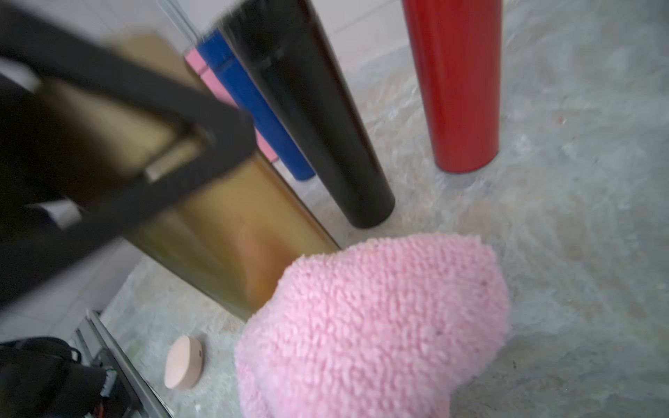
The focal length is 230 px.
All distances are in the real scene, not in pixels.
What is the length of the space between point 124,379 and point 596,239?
23.23 inches

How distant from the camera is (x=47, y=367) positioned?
0.309 m

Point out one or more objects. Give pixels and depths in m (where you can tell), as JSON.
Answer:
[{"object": "bunched pink cloth", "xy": [373, 326], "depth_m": 0.057}, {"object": "gold thermos", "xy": [232, 234]}]

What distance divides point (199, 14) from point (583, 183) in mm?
916

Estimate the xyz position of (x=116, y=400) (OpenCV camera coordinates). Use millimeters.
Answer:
(-304, 244, 342)

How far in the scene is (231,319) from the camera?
32.7 centimetres

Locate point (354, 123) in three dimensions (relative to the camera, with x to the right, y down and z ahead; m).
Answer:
(0.027, -0.081, 0.207)

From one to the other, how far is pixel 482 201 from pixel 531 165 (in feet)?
0.181

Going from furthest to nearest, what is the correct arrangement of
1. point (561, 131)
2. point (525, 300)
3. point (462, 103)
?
point (561, 131) → point (462, 103) → point (525, 300)

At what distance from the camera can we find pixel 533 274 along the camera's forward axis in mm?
184

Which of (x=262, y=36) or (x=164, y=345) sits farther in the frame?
(x=164, y=345)

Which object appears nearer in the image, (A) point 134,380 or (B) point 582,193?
(B) point 582,193

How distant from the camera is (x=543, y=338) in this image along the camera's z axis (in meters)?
0.163

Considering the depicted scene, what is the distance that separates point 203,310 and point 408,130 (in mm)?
408

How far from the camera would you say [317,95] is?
0.180 meters

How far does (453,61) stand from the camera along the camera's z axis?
18.5cm

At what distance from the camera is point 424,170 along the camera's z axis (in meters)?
0.295

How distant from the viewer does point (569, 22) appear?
309 millimetres
